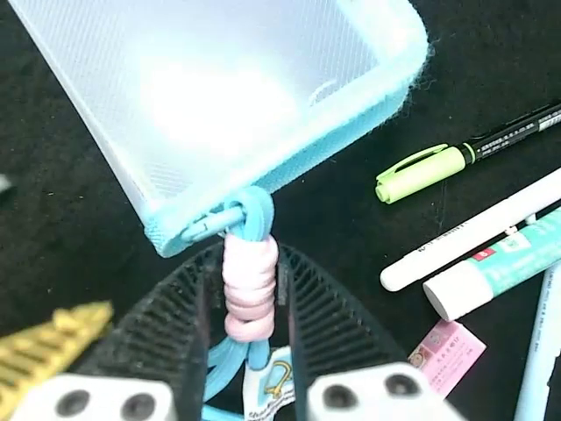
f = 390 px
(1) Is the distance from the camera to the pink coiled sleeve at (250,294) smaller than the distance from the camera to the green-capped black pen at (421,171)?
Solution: Yes
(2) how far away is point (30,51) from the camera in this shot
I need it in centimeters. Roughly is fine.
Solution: Roughly 18 centimeters.
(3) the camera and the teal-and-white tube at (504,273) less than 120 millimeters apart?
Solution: No
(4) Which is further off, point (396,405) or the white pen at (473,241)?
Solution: It's the white pen at (473,241).
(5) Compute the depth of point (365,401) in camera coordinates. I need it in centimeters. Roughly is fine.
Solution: 8 centimeters or so.
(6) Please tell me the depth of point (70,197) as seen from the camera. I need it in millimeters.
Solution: Around 176 millimeters.
